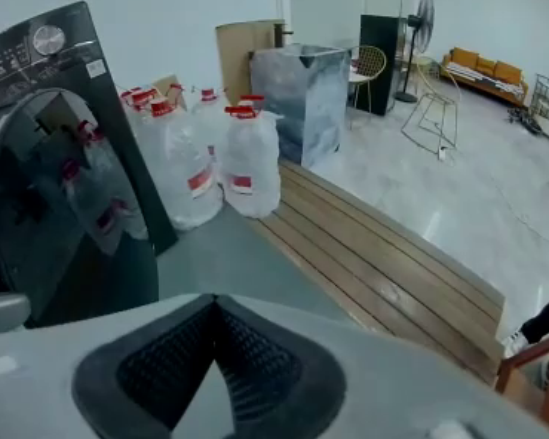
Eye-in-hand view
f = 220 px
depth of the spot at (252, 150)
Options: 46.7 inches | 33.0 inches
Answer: 33.0 inches
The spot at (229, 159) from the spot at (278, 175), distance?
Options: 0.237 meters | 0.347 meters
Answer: 0.237 meters
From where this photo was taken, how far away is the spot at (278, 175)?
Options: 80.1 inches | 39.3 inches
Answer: 39.3 inches
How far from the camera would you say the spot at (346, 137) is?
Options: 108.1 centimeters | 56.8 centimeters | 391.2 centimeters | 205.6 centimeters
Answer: 205.6 centimeters
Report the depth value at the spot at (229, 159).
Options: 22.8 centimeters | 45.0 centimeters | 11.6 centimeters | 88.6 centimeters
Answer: 88.6 centimeters
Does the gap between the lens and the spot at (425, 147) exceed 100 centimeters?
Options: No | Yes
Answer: Yes
